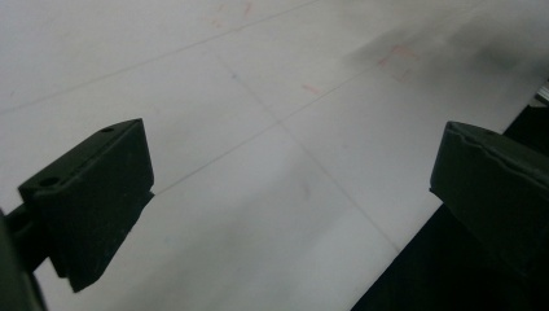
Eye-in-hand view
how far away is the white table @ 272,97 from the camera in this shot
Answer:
It's roughly 7.9 in from the lens.
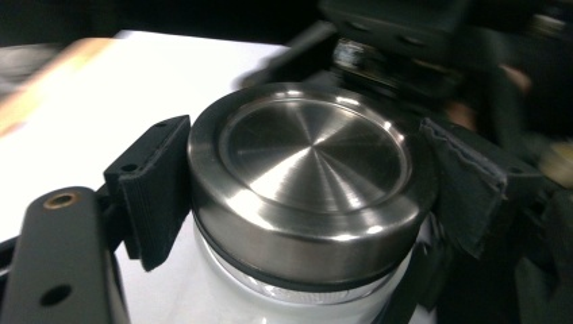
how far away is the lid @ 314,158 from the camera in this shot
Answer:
It's roughly 3.2 in from the lens.
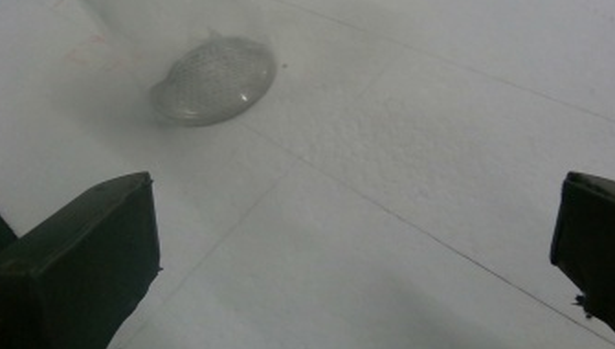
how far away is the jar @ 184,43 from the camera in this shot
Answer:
It's roughly 7.0 in from the lens.
